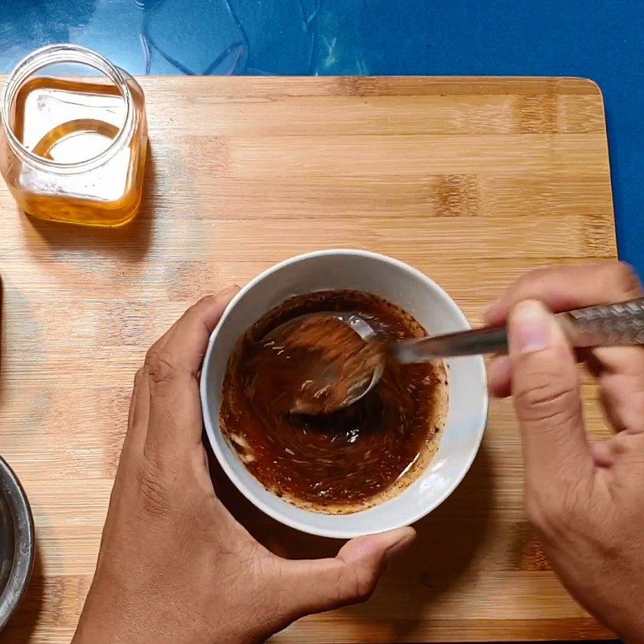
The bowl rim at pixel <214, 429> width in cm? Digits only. 11.0
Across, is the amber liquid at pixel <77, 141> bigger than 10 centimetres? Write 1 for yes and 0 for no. 0
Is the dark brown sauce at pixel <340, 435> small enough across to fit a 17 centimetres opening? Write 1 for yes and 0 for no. 1
